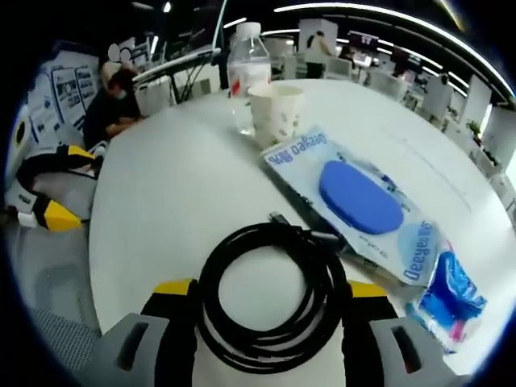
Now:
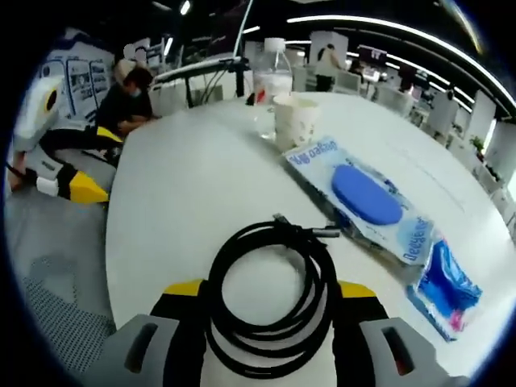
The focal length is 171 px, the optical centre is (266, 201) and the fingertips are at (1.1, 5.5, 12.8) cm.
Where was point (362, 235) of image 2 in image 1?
[354, 250]
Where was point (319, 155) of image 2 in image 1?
[304, 151]
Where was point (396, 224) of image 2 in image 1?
[395, 231]
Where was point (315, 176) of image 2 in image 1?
[299, 177]
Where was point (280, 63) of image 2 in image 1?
[255, 50]
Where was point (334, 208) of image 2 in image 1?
[321, 218]
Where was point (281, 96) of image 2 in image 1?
[258, 86]
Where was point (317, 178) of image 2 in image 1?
[301, 180]
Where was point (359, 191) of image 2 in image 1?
[351, 193]
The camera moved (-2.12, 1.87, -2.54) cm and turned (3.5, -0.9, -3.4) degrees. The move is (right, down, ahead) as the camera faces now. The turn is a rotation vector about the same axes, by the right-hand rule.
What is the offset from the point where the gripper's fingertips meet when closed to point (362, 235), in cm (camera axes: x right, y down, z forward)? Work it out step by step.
Match in image 1: (354, 250)
Lens distortion: too large to triangulate
Estimated depth ≈ 14.0 cm
Right of the camera ≈ 9.0 cm
Down from the camera ≈ 3.2 cm
Offset = (right, down, depth) − fingertips = (9.0, 3.2, 14.0) − (1.1, 5.5, 12.8) = (7.9, -2.3, 1.2) cm
Between the fingers? no
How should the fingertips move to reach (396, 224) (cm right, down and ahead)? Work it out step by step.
Match in image 1: (395, 231)
Lens distortion: too large to triangulate
Estimated depth ≈ 15.5 cm
Right of the camera ≈ 15.0 cm
Down from the camera ≈ 2.7 cm
Offset = (right, down, depth) − fingertips = (15.0, 2.7, 15.5) − (1.1, 5.5, 12.8) = (13.9, -2.8, 2.7) cm
Between the fingers? no
